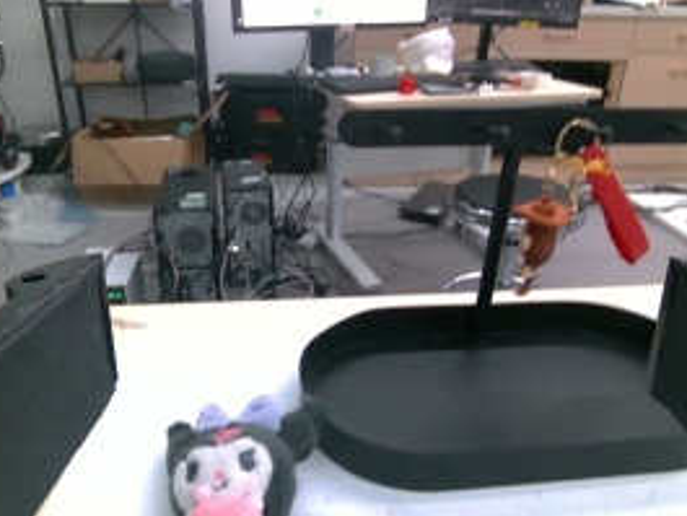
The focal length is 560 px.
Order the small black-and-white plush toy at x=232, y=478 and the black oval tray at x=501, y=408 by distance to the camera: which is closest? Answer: The small black-and-white plush toy.
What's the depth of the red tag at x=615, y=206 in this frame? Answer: About 0.36 meters.
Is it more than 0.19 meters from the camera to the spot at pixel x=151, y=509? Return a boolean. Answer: True
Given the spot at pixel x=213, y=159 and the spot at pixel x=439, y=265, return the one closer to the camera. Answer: The spot at pixel x=439, y=265.
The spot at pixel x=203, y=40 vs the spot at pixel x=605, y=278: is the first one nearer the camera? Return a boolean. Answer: False
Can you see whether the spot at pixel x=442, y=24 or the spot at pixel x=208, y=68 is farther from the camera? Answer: The spot at pixel x=208, y=68.
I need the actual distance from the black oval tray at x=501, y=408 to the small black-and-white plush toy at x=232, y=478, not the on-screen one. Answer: About 0.21 meters.
